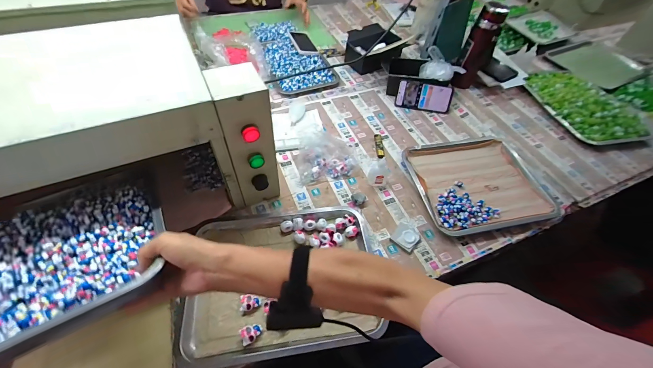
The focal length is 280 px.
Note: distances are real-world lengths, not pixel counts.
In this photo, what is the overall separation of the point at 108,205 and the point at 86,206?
2.9 centimetres

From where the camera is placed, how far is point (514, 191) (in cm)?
67.4

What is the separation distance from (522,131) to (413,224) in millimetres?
410

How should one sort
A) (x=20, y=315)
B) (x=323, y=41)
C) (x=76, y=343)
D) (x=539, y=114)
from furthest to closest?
1. (x=323, y=41)
2. (x=539, y=114)
3. (x=76, y=343)
4. (x=20, y=315)

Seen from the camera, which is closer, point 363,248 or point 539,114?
point 363,248

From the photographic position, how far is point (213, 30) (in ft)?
3.383

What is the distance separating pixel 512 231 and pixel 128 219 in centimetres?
72.5

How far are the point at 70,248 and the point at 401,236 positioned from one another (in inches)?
21.18

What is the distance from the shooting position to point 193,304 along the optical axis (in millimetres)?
473

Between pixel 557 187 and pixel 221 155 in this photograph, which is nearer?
pixel 221 155

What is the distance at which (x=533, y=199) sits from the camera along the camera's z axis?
0.656m

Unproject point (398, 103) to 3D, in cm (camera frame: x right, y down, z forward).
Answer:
(21.2, -23.6, 82.6)

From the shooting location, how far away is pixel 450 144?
74.8 cm

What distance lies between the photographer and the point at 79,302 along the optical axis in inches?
11.87

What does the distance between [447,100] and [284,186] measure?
515mm

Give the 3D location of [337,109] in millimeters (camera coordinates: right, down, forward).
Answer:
(33, -220, 824)

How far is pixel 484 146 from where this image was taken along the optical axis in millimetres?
733

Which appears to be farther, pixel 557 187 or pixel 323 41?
pixel 323 41

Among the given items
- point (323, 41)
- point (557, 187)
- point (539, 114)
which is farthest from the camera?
point (323, 41)

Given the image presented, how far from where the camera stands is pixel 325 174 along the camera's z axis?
68.0 cm

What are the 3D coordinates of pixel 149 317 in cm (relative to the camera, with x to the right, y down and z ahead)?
(-29.3, 22.0, 46.3)

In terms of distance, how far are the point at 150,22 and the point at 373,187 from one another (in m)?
0.547

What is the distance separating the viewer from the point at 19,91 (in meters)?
0.375
